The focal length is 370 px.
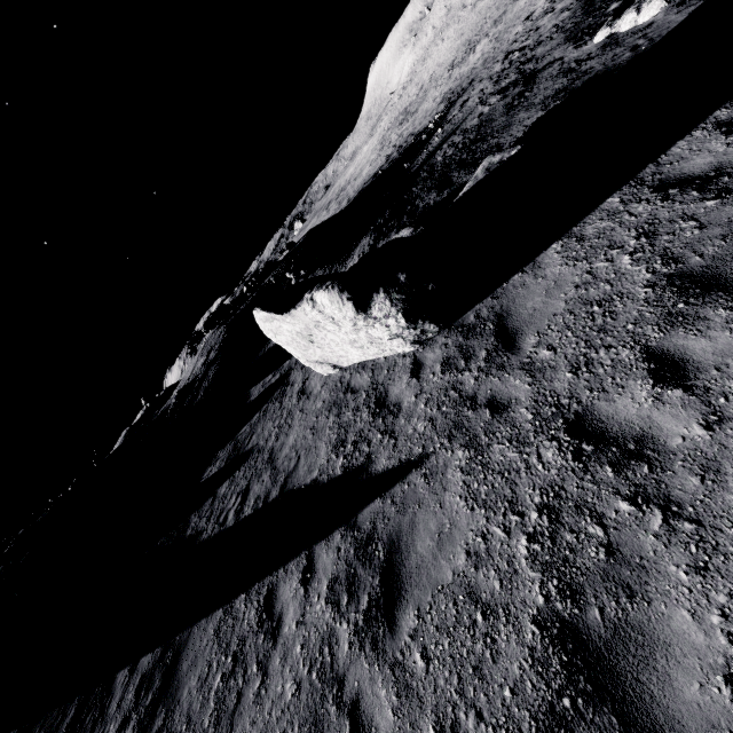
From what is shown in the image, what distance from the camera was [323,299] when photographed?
24.7 feet

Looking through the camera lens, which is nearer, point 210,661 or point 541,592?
point 541,592

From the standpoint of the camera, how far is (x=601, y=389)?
4.29 meters

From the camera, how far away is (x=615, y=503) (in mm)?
3525

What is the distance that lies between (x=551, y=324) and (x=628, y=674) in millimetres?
4060

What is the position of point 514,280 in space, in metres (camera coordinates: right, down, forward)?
(2.73, -1.59, 6.76)

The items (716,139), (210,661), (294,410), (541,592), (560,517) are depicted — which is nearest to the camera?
(541,592)

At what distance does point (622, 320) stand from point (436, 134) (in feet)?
70.2

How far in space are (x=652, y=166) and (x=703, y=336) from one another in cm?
372

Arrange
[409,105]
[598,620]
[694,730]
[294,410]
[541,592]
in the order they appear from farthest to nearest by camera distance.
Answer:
[409,105], [294,410], [541,592], [598,620], [694,730]

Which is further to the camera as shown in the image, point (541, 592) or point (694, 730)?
point (541, 592)

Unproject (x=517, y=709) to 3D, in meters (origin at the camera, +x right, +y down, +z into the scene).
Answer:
(1.30, 2.95, 3.15)

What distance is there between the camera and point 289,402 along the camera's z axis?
11523 millimetres

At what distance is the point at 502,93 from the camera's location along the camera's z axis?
1614cm

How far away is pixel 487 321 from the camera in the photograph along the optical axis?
6.64 meters

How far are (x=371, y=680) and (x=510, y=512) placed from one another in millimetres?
2525

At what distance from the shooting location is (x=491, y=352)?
6.07 metres

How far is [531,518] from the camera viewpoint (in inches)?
158

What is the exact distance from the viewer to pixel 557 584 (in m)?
3.48

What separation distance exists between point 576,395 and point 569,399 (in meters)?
0.09

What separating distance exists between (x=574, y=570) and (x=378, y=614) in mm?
2519

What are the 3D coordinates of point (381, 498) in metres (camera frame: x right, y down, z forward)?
(0.25, 2.13, 5.90)

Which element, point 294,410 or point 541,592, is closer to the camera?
point 541,592
